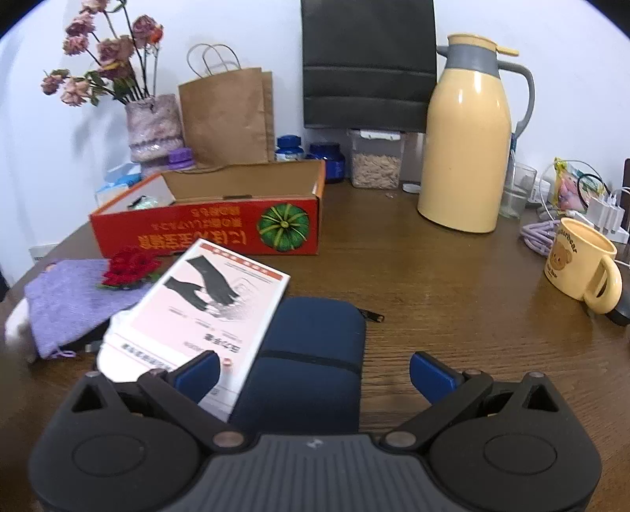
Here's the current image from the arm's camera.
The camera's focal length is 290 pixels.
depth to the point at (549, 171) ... 55.0 cm.
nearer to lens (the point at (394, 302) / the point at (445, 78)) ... The point at (394, 302).
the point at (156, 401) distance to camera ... 6.6 cm.
